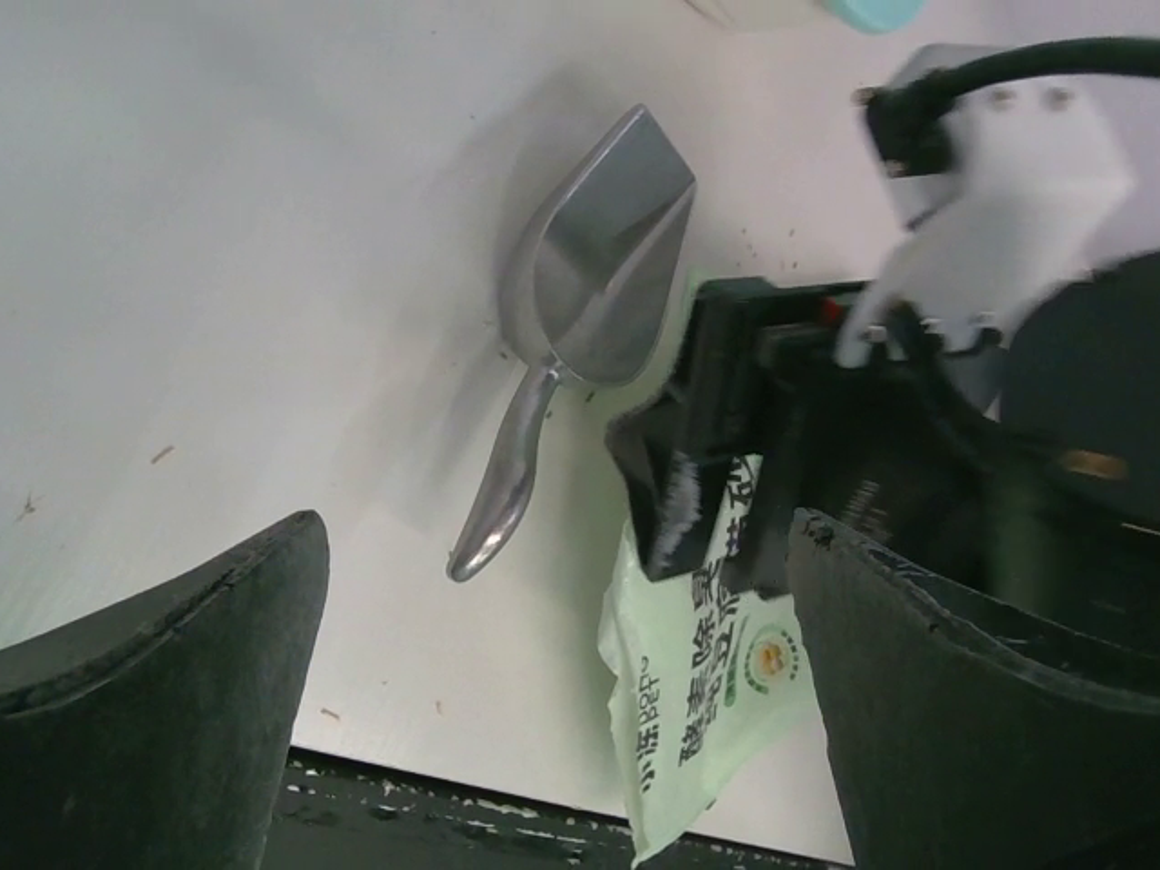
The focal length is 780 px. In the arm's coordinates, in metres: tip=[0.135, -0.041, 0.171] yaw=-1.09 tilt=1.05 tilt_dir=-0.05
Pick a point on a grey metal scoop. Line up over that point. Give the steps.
Grey metal scoop: at (595, 258)
Spot straight below the gripper: (246, 475)
Error right in the image ≈ 0.172 m
Error up in the image ≈ 0.098 m
Image right, in the arm's axes = (cos(yaw), sin(yaw)) = (cos(-1.09), sin(-1.09)) = (0.462, -0.887)
Image up, in the arm's axes = (-sin(yaw), cos(yaw)) = (0.887, 0.462)
Move = error right × image right + error up × image up = 0.172 × (0.462, -0.887) + 0.098 × (0.887, 0.462) = (0.166, -0.107) m
Goal = tip + move = (0.135, -0.041) + (0.166, -0.107) = (0.301, -0.148) m
Length of the move = √(0.166² + (-0.107)²) = 0.197 m
Lined up already (within 0.02 m)? 0.197 ≥ 0.02, so no
